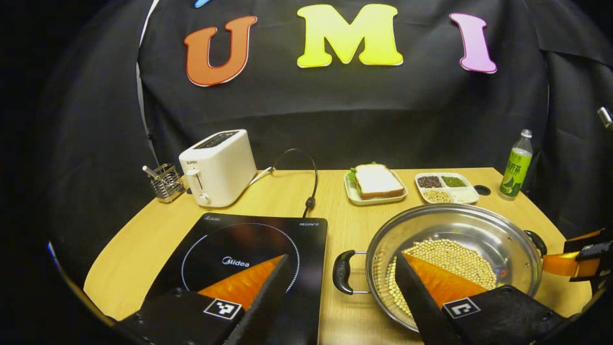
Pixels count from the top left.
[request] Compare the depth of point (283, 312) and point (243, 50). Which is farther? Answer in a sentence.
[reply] Of point (283, 312) and point (243, 50), the one with the larger depth is point (243, 50).
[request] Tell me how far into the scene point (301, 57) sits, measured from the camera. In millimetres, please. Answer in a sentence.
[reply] The depth of point (301, 57) is 547 millimetres.
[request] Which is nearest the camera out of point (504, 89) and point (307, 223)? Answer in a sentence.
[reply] Comparing point (504, 89) and point (307, 223), the smaller distance from the camera belongs to point (307, 223).
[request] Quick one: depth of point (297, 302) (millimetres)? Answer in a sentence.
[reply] Relative to the camera, point (297, 302) sits at a depth of 200 millimetres.
